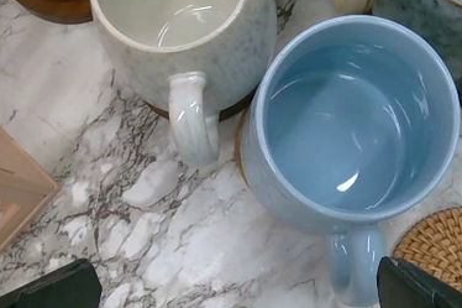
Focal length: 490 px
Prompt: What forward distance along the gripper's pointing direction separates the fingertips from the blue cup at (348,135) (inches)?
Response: 5.5in.

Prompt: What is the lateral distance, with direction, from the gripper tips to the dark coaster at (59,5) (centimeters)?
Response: 12.3cm left.

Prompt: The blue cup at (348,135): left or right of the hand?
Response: Right.

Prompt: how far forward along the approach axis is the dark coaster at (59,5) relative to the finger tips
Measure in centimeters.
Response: 22.6cm.

